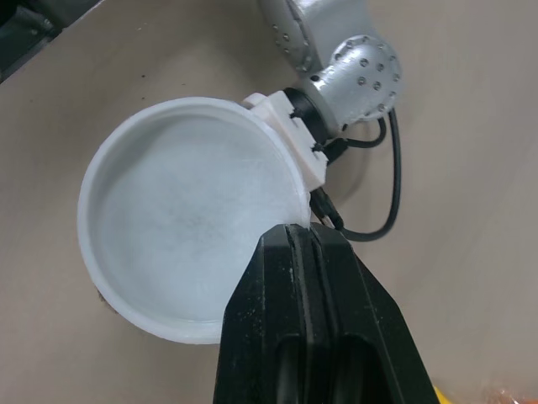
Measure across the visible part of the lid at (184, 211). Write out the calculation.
True size ≈ 6.9 cm
Edges: (112, 306), (256, 117)
Size in the image = √((256 − 112)² + (306 − 117)²) = 238 px
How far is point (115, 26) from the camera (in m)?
0.22
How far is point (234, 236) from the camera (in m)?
0.11
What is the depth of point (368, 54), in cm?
20.0
